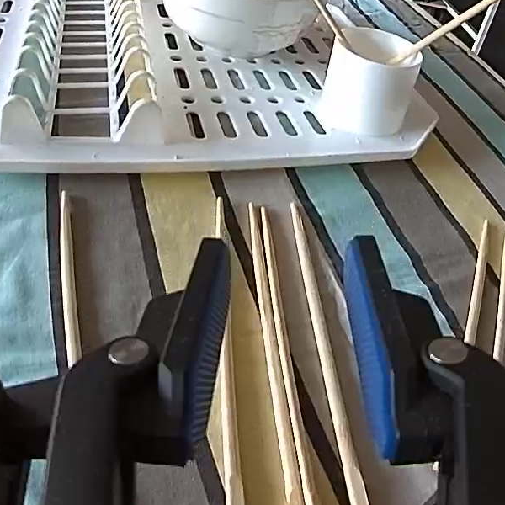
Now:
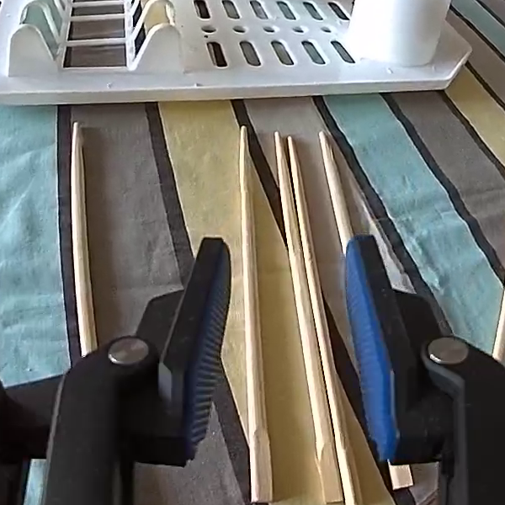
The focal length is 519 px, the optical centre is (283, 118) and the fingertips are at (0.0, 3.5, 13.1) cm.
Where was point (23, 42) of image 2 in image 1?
[13, 112]
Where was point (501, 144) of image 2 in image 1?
[464, 210]
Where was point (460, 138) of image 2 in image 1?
[425, 206]
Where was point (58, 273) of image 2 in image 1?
[50, 334]
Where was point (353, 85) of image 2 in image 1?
[324, 156]
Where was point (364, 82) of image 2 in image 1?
[334, 153]
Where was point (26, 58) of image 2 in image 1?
[17, 127]
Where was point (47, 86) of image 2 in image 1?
[36, 155]
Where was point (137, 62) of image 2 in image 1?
[121, 134]
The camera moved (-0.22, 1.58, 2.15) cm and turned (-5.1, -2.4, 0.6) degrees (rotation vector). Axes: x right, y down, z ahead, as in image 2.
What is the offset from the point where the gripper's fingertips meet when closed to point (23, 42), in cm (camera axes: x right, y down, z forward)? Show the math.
In image 1: (13, 112)
Lens distortion: too large to triangulate
Depth by eye ≈ 26.3 cm
Right of the camera ≈ -14.6 cm
Down from the camera ≈ -4.3 cm
Offset = (right, down, depth) - fingertips = (-14.6, -4.3, 26.3) - (0.0, 3.5, 13.1) = (-14.6, -7.8, 13.2) cm
Would closing now pinch that exact spot? no
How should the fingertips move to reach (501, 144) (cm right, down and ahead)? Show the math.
In image 1: (464, 210)
Lens distortion: too large to triangulate
Depth by eye ≈ 33.4 cm
Right of the camera ≈ 14.9 cm
Down from the camera ≈ 1.8 cm
Offset = (right, down, depth) - fingertips = (14.9, 1.8, 33.4) - (0.0, 3.5, 13.1) = (14.9, -1.7, 20.3) cm
Would closing now pinch that exact spot? no
